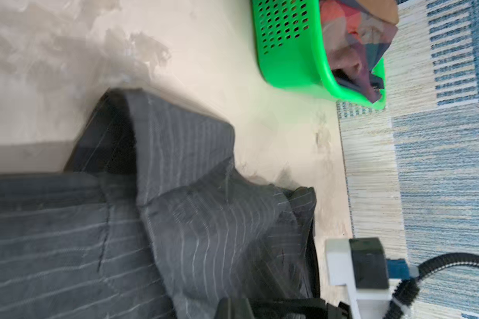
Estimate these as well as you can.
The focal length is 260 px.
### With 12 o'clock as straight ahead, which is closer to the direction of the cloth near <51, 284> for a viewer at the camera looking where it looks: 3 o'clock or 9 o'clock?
9 o'clock

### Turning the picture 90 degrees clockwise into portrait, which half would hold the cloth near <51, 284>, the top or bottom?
top

